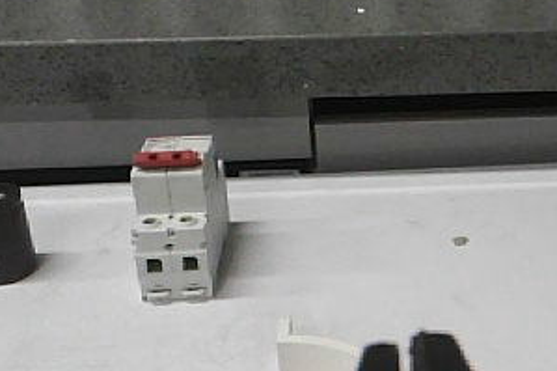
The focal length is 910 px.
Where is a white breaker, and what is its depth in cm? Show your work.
Position in the image: (179, 189)
Opposite edges: (177, 136), (183, 298)
Apparent span = sqrt((183 - 177)^2 + (298 - 136)^2) = 162 px
Physical span ≈ 8.3 cm
Depth = focal length * physical span / apparent span = 910 * 8.3 / 162 = 46.6 cm
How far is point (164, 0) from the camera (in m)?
0.609
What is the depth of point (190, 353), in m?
0.430
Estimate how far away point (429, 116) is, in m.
0.587
